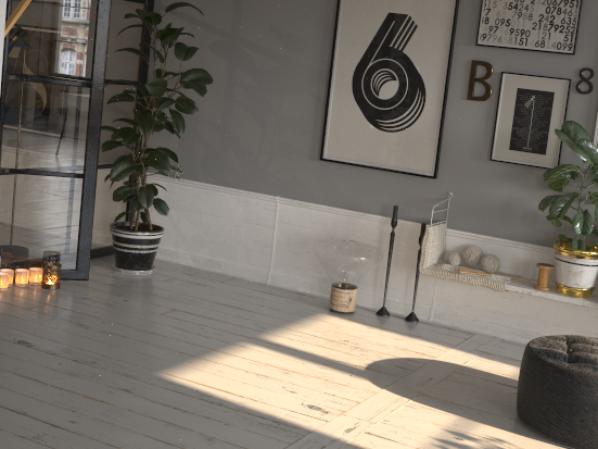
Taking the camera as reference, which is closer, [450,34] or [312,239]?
[450,34]

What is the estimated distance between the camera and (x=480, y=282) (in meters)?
5.47

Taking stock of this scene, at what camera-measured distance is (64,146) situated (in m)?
5.87

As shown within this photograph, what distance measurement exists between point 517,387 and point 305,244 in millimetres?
1990

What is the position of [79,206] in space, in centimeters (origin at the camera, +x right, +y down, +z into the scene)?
(-134, -12, 596)

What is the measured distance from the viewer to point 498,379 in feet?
16.2

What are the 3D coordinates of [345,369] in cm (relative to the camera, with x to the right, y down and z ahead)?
(24, 72, 485)

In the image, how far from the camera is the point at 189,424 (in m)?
3.93

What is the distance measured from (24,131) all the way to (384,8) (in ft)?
7.55

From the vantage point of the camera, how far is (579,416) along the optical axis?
401 centimetres

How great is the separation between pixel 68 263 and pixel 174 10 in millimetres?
1945

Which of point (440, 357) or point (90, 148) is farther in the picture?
point (90, 148)

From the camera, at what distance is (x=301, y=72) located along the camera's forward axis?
20.6 feet

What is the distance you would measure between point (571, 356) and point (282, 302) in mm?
2241

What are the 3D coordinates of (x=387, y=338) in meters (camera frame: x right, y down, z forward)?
(0.51, 0.65, 5.47)

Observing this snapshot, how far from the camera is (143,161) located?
6.02 metres

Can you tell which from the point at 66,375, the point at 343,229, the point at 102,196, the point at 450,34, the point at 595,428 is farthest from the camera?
the point at 102,196

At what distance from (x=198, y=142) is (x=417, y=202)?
169cm

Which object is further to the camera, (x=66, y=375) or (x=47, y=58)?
(x=47, y=58)

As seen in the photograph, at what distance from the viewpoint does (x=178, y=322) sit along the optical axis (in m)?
5.39

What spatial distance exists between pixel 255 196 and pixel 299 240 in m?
0.44

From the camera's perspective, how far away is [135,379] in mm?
4397

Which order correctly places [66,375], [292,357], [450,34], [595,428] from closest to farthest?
[595,428] → [66,375] → [292,357] → [450,34]
